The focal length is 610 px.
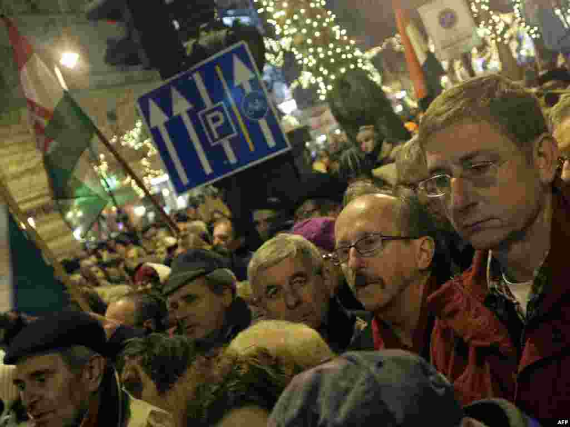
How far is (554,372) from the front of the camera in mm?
1629

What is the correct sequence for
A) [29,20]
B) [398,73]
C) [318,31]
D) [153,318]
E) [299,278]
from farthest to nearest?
[398,73] > [29,20] > [318,31] > [153,318] > [299,278]

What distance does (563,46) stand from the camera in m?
8.71

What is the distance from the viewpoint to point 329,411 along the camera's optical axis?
1.00 m

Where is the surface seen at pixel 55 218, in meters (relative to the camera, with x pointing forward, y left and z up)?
(21.89, 8.26, -0.19)

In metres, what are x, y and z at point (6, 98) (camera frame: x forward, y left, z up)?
(22.38, 10.22, 4.24)

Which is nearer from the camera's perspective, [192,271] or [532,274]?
[532,274]

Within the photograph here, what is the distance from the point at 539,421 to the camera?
1645 mm

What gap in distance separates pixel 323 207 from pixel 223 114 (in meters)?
1.23

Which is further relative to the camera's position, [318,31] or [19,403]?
[318,31]

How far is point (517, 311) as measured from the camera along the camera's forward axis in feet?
5.94

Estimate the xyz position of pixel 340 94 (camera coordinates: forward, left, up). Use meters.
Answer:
(15.23, -1.40, 2.99)

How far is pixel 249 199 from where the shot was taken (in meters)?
6.24

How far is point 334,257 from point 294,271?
66 centimetres

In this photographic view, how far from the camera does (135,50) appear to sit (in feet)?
18.8

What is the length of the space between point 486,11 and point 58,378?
16294 mm

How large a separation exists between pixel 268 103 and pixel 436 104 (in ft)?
11.4

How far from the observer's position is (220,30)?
5.95 m

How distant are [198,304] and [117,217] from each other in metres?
22.2

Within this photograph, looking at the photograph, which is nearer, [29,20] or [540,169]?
[540,169]

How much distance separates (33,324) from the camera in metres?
3.12

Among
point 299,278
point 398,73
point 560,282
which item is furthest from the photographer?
point 398,73

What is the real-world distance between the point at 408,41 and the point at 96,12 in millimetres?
13471
